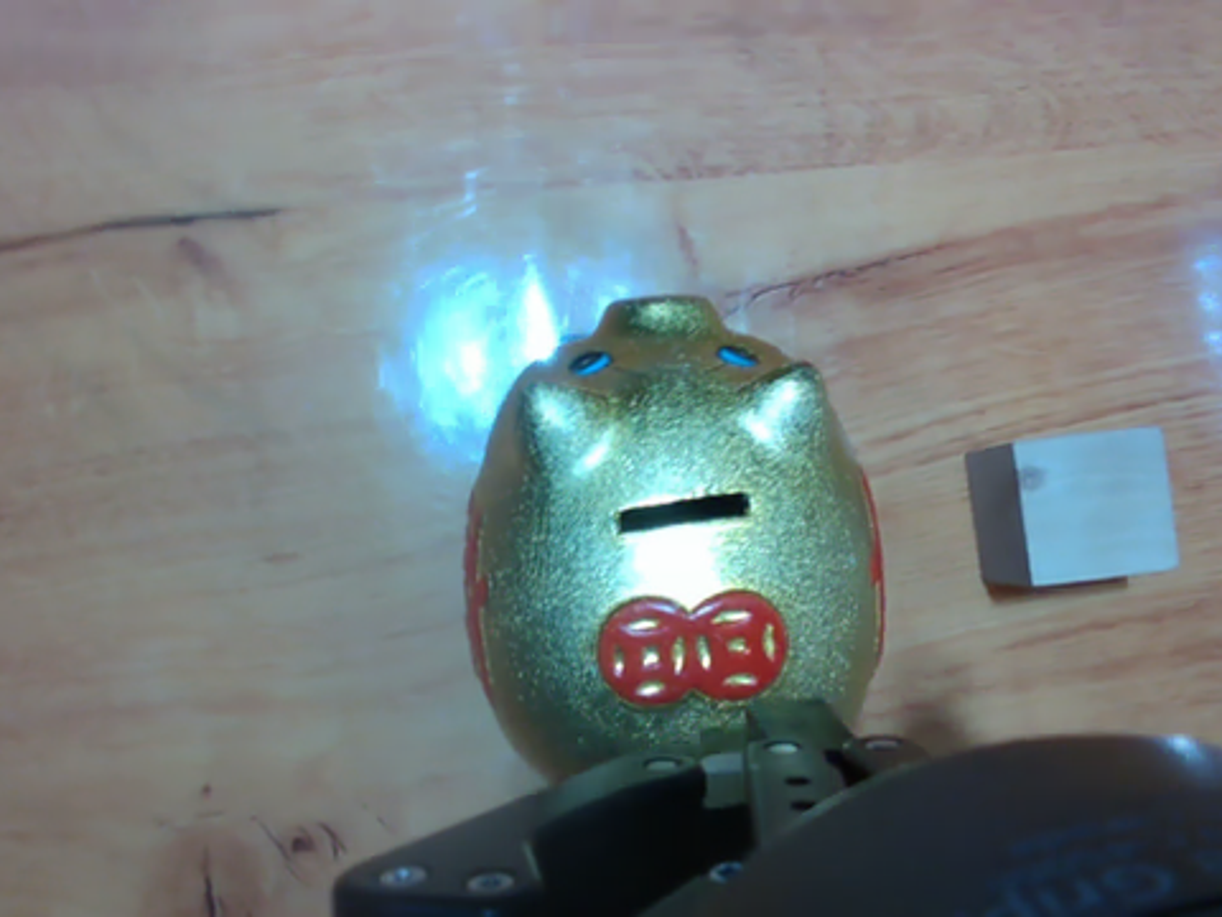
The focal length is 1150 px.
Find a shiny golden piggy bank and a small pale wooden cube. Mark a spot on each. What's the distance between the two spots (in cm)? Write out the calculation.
Shiny golden piggy bank: pixel (675, 564), depth: about 30.8 cm
Small pale wooden cube: pixel (1067, 492), depth: about 38.5 cm
Offset in the image plane: about 13.7 cm
Depth offset = 38.5 - 30.8 = 7.7 cm
Distance = sqrt(offset in the image plane^2 + depth offset^2) = sqrt(13.7^2 + 7.7^2) = 15.7 cm
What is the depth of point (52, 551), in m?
0.421
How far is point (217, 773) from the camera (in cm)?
41.8
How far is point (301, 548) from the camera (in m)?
0.424
